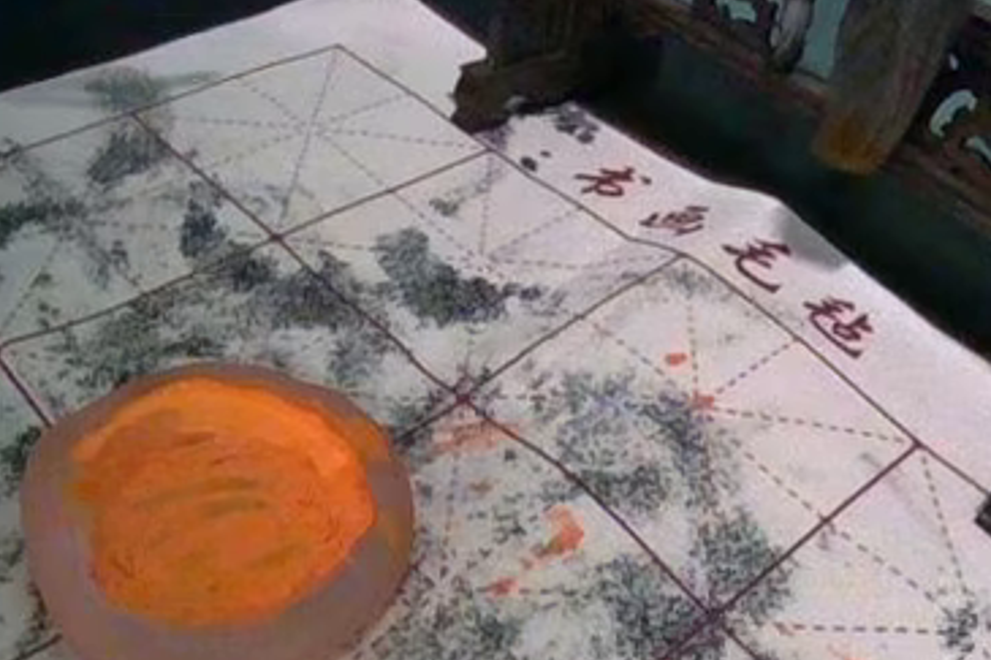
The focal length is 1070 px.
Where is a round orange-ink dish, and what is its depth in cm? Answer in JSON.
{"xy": [218, 514], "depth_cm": 26.6}
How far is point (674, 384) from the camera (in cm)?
32.3
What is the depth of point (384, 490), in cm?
27.5
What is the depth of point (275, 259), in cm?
35.8
